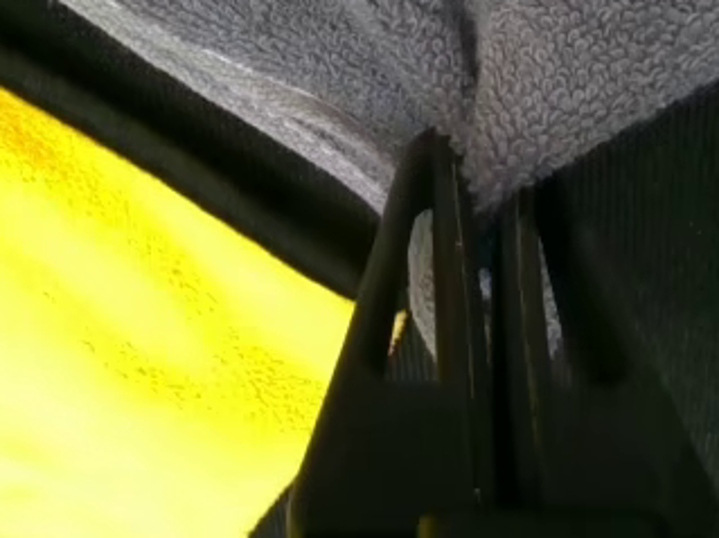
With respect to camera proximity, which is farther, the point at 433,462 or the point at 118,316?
the point at 118,316

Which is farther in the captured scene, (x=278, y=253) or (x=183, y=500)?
(x=183, y=500)

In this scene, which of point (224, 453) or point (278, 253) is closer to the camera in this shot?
point (278, 253)

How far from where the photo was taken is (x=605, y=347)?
90 millimetres

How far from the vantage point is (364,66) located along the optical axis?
13.1cm

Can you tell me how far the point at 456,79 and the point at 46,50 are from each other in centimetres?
8.3

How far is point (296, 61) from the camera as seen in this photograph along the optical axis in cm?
13.4

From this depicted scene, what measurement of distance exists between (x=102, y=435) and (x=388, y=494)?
0.12 m

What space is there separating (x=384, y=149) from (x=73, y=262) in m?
0.07

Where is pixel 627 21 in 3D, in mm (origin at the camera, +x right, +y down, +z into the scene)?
(45, -42, 117)

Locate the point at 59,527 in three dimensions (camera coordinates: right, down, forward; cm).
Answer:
(-7.9, 6.8, 20.1)

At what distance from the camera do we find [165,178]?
15.0cm

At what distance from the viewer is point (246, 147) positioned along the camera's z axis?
0.15 metres

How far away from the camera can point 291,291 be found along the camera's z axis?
0.516 feet

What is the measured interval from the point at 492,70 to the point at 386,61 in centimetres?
2.0

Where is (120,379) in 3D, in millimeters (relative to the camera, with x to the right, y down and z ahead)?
(-54, 25, 171)

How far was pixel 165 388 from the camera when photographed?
17.1 cm

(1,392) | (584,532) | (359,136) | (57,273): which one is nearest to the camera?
(584,532)

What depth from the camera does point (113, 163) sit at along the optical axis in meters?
0.15

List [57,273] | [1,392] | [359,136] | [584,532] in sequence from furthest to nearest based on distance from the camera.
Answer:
1. [1,392]
2. [57,273]
3. [359,136]
4. [584,532]

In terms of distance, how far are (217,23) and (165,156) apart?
3.0 centimetres

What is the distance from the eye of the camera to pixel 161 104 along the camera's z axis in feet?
0.49

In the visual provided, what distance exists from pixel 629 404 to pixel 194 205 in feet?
0.32
